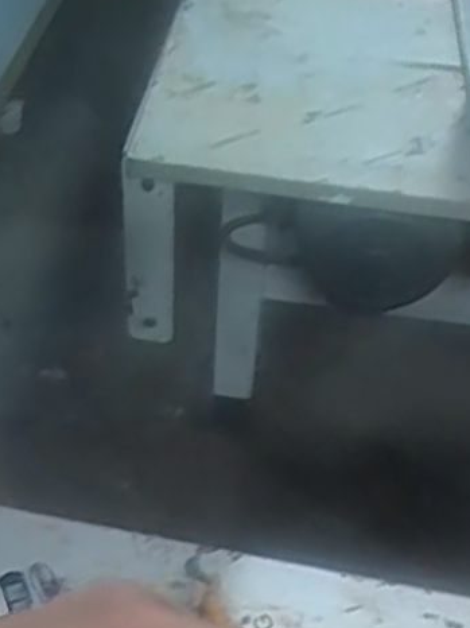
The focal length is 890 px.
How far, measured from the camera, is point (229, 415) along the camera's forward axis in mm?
1726

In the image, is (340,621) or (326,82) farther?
(326,82)

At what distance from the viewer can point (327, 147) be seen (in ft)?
2.71

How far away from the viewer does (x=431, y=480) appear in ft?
5.36

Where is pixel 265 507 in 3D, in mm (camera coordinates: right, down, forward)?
(59, 368, 1679)

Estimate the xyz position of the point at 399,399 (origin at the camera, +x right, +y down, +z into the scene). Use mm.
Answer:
(303, 160, 1656)

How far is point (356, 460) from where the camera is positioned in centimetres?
167.5

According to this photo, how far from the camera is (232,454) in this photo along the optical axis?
169.3 cm

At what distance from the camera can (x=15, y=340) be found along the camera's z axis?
1.80 metres

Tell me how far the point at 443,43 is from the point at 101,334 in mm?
1020

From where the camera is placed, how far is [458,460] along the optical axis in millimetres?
1622

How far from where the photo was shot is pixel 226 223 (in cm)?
128.2

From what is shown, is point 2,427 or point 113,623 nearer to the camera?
point 113,623

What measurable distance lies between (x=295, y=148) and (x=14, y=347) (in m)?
1.11

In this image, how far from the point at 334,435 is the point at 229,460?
0.670 feet

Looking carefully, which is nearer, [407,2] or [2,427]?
[407,2]

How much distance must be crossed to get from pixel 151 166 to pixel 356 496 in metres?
1.02

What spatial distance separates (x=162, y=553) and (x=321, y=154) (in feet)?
1.38

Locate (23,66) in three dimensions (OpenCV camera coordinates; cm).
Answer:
(-53.8, -62.3, 231.1)

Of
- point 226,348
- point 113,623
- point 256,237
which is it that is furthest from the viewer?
point 226,348

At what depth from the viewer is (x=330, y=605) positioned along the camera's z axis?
513 millimetres

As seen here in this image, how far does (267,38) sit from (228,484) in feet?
3.11

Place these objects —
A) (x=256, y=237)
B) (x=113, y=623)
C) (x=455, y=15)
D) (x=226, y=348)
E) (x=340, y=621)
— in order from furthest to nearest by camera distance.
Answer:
(x=226, y=348), (x=256, y=237), (x=455, y=15), (x=340, y=621), (x=113, y=623)
